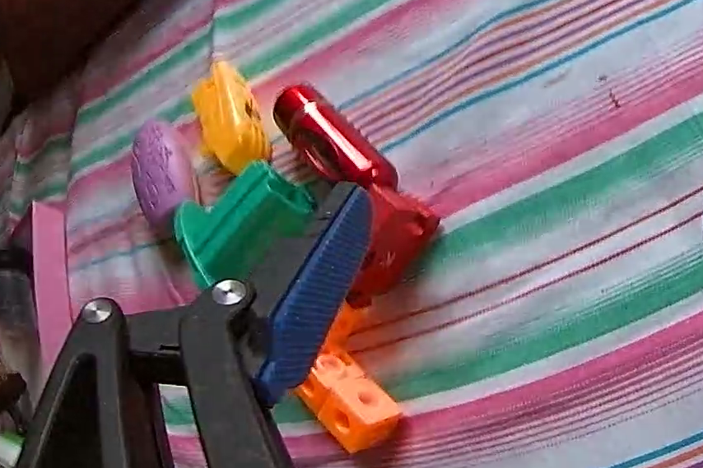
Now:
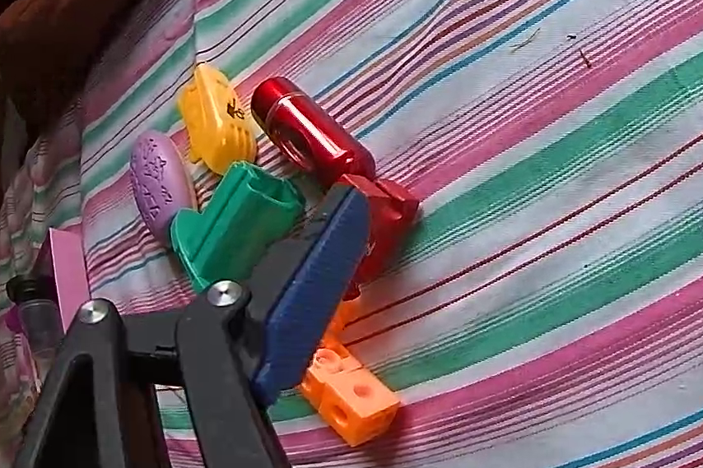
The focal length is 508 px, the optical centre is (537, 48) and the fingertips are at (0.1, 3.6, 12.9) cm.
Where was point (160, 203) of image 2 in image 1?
[162, 192]
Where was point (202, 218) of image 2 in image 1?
[210, 213]
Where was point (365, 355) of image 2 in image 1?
[372, 364]
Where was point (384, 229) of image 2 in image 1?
[405, 242]
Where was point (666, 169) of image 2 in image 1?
[684, 206]
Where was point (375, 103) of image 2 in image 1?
[402, 120]
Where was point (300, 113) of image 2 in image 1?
[326, 122]
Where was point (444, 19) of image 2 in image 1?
[479, 48]
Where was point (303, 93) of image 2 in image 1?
[328, 103]
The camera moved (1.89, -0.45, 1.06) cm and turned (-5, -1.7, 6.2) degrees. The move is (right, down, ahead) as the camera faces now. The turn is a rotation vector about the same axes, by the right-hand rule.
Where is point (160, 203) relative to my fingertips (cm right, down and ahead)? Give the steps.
Same point in image 1: (162, 192)
Lens distortion: too large to triangulate
Depth by eye ≈ 19.9 cm
Right of the camera ≈ -19.4 cm
Down from the camera ≈ 8.0 cm
From the fingertips = (right, down, depth) - fingertips = (-19.4, 8.0, 19.9) - (0.1, 3.6, 12.9) = (-19.5, 4.4, 7.0) cm
Would the fingertips close on that exact spot? no
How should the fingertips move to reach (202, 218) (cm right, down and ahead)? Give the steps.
Same point in image 1: (210, 213)
Lens distortion: too large to triangulate
Depth by eye ≈ 17.1 cm
Right of the camera ≈ -14.2 cm
Down from the camera ≈ 7.2 cm
From the fingertips = (right, down, depth) - fingertips = (-14.2, 7.2, 17.1) - (0.1, 3.6, 12.9) = (-14.3, 3.6, 4.2) cm
Would the fingertips close on that exact spot? no
